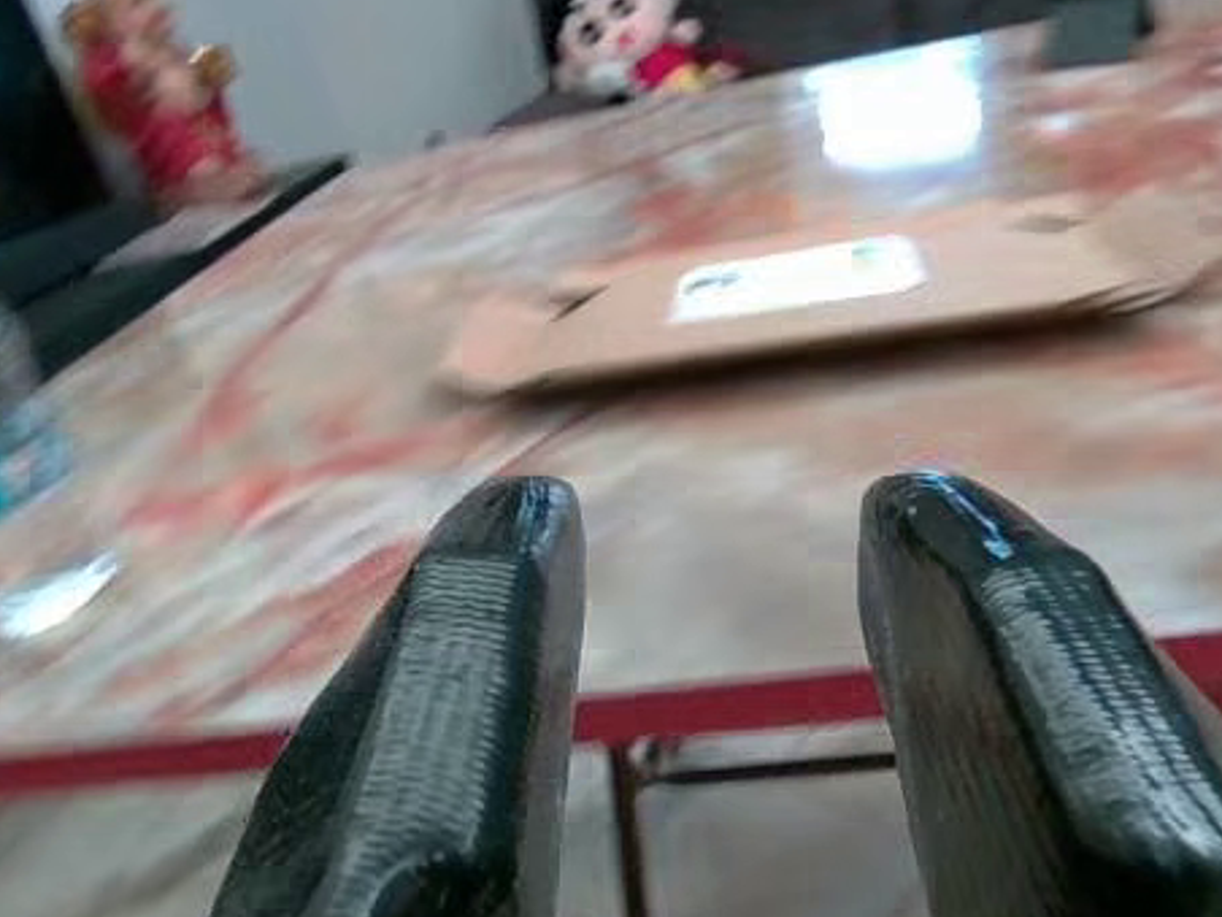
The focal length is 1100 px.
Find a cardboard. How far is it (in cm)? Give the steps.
Pixel: (1017, 258)
Edge pixels: (458, 337), (1206, 236)
Span in pixels = √((1206 - 458)² + (337 - 236)²) = 755 px
Physical span ≈ 31.8 cm
Distance from the camera = focal length × physical span / span in pixels = 1100 × 31.8 / 755 = 46.3 cm
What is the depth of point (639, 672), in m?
0.278
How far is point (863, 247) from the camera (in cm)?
49.8
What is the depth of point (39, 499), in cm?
36.3
